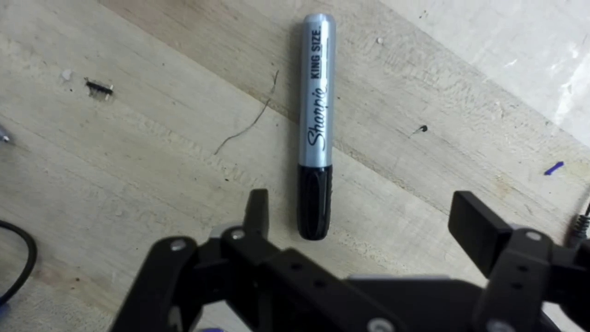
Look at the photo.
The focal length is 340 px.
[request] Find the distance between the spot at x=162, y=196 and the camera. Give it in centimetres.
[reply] Roughly 22.8 centimetres
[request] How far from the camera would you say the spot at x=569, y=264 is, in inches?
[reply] Roughly 4.4 inches
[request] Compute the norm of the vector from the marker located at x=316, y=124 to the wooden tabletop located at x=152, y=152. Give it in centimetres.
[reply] Roughly 10.9 centimetres
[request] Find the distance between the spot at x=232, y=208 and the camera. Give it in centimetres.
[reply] Roughly 23.2 centimetres
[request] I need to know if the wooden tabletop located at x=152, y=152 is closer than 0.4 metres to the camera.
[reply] Yes
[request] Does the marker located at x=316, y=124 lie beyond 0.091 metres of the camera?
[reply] Yes
